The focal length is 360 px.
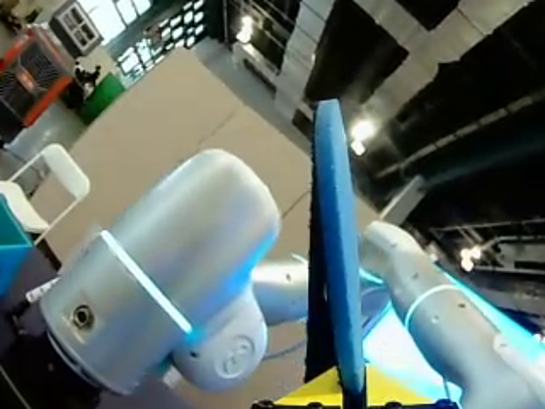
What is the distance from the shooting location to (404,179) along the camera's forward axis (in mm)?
7846

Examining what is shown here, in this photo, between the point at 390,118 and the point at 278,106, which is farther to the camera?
the point at 278,106

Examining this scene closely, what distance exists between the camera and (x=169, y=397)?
83.4cm

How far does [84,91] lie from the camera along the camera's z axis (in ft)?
18.963

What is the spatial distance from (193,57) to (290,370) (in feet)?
7.489

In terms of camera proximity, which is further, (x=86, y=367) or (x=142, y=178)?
(x=142, y=178)

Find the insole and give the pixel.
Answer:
(334,271)

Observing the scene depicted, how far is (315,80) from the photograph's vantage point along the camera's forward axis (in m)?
7.881

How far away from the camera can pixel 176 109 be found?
247.1 cm

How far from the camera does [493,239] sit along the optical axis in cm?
670.7

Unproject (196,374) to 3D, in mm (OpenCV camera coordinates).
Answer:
(-77, 153, 304)

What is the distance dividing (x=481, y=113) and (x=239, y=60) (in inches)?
235.28

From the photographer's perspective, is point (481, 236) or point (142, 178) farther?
point (481, 236)

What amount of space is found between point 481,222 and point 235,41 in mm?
7420

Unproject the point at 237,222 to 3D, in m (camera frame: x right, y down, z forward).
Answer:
(-0.024, 0.012, 0.248)

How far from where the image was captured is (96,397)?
0.711 feet

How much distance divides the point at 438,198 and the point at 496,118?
2720mm

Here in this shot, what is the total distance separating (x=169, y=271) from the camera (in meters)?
0.225
